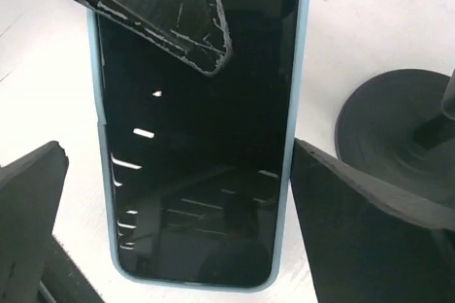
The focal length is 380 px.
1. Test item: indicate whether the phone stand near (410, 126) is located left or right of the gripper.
Right
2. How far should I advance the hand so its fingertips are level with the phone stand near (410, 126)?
7.8 cm
